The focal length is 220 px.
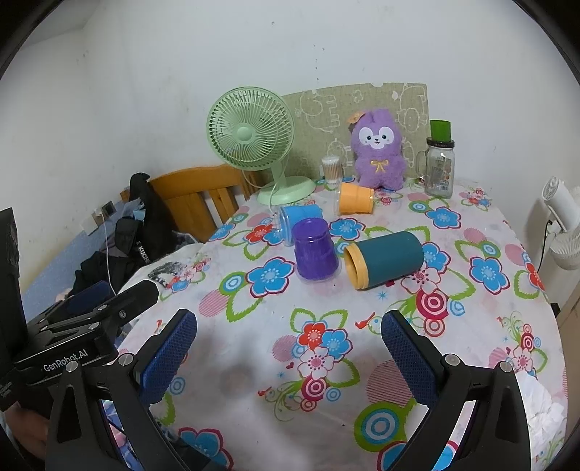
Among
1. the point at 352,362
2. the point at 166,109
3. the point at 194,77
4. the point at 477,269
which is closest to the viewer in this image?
the point at 352,362

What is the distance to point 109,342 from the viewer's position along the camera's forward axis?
0.235 feet

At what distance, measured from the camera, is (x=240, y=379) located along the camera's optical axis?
231 mm

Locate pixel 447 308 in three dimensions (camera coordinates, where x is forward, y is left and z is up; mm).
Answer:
(231, -209, -80)

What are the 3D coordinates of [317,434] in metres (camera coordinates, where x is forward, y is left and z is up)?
(0.160, -0.029, -0.184)

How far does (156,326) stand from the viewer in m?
0.327

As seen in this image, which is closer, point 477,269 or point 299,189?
point 477,269

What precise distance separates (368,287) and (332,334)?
0.090m

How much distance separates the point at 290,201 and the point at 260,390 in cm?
47.5

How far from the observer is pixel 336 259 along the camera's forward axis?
0.336m

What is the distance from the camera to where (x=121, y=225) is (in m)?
0.864

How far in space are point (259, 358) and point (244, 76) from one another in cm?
73.8

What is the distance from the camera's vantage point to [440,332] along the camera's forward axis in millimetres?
210

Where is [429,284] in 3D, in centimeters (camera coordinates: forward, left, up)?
(27.1, -20.1, -5.3)

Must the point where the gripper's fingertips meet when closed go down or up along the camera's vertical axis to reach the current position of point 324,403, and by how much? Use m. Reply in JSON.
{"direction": "down", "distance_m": 0.125}

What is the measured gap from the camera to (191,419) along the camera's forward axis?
0.189 m

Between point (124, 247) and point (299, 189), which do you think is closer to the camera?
point (299, 189)

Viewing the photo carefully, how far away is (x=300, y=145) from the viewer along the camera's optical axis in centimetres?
64.2

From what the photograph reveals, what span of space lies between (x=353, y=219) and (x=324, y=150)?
296 millimetres

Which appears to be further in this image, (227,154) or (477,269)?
(227,154)

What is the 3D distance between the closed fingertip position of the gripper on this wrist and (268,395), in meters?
0.152

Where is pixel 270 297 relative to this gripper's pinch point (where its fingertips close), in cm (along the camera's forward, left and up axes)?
(20.3, 2.8, -3.8)

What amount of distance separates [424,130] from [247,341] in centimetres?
65.7

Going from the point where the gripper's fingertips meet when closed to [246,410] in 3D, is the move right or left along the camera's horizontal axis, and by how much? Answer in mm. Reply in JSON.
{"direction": "left", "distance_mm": 48}

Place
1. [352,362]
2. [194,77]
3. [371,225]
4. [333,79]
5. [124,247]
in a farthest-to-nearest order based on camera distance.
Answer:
[124,247] → [194,77] → [333,79] → [371,225] → [352,362]

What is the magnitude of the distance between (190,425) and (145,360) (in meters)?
0.213

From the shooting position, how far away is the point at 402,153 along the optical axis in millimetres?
539
